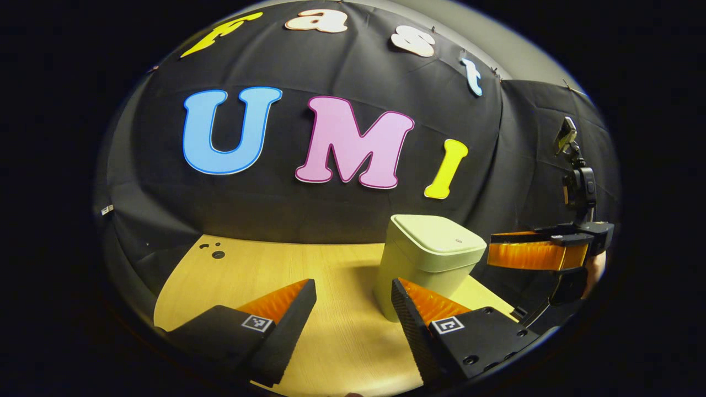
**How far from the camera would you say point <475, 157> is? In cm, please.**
68.4

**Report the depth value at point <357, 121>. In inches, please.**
19.4

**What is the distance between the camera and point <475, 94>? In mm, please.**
524

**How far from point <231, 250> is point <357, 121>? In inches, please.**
27.4

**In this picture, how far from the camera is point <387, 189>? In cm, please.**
63.1

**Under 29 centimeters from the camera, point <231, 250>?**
nope

